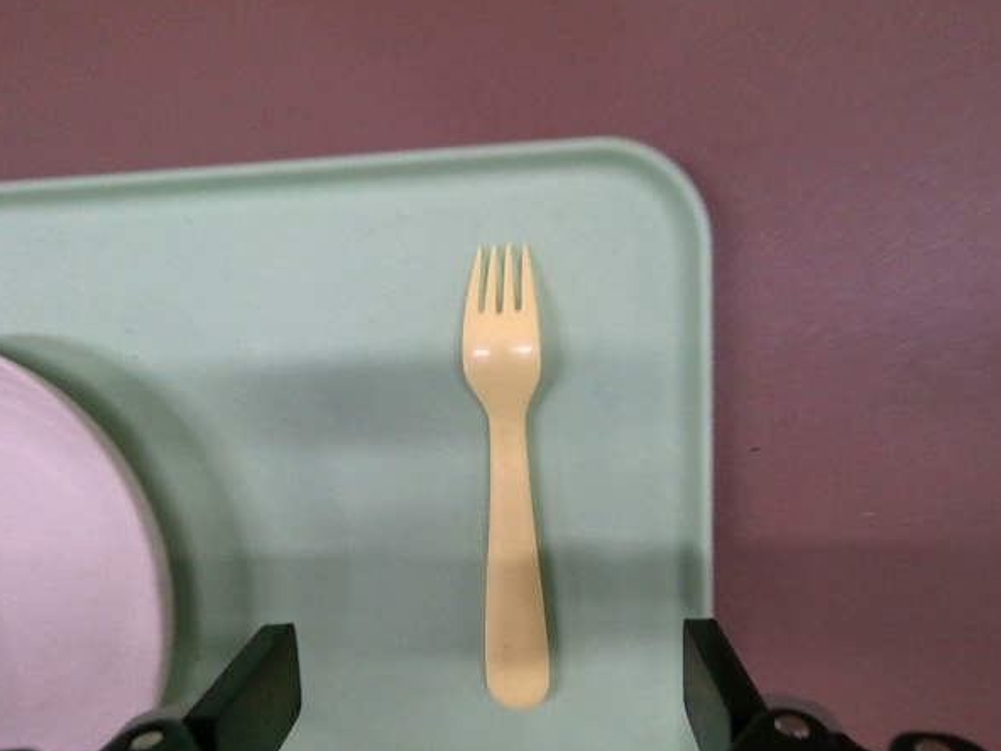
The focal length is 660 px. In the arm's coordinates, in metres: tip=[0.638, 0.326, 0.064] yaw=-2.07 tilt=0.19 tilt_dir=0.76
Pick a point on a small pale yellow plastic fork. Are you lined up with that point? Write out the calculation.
Small pale yellow plastic fork: at (509, 477)
Where the gripper would land: (531, 562)
Offset right in the image ≈ -0.007 m
Offset up in the image ≈ 0.028 m
Image right, in the arm's axes = (cos(yaw), sin(yaw)) = (cos(-2.07), sin(-2.07)) = (-0.479, -0.878)
Image up, in the arm's axes = (-sin(yaw), cos(yaw)) = (0.878, -0.479)
Move = offset right × image right + offset up × image up = -0.007 × (-0.479, -0.878) + 0.028 × (0.878, -0.479) = (0.028, -0.007) m
Goal = tip + move = (0.638, 0.326) + (0.028, -0.007) = (0.666, 0.319) m
Distance to move = √(0.028² + (-0.007)²) = 0.029 m
Lined up (within 0.02 m)? 0.029 ≥ 0.02, so no
